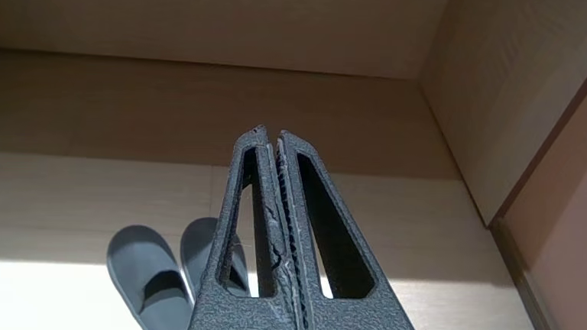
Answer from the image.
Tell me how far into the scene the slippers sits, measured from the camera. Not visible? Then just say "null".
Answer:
77.5 cm.
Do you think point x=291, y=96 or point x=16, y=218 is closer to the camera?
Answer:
Point x=16, y=218.
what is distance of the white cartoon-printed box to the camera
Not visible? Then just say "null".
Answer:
null
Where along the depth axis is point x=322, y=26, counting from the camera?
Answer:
128.5 cm.
